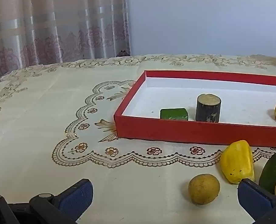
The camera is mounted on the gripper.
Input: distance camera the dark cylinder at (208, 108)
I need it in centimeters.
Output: 29.7 cm from the camera.
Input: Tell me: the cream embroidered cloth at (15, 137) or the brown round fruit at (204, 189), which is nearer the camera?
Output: The brown round fruit, it seems.
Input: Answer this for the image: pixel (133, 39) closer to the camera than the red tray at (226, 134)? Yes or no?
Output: No
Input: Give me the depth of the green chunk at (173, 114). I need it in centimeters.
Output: Estimated at 28.7 cm.
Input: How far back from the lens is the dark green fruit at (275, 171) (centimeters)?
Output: 18.5 cm or so.
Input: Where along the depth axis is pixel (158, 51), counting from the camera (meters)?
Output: Somewhere near 1.363 m.
